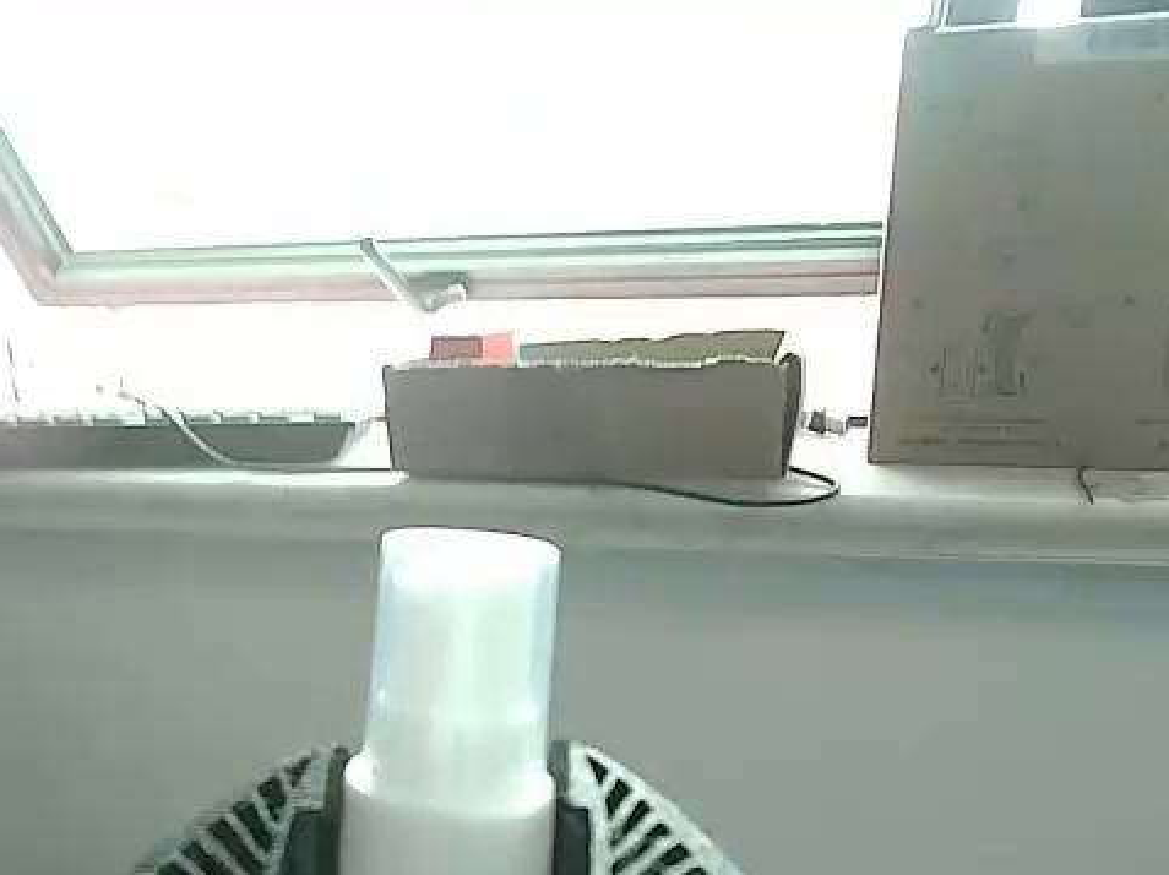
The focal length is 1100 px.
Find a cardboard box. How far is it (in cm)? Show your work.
Position in the image: (1047, 292)
Edge pixels: (1041, 30), (1041, 464)
Size in pixels = 464 − 30 = 434 px
True size ≈ 18.0 cm
Distance from the camera = focal length × true size / size in pixels = 1100 × 18.0 / 434 = 45.6 cm
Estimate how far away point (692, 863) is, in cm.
10.6
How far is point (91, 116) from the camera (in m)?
0.941
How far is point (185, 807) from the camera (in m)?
0.626
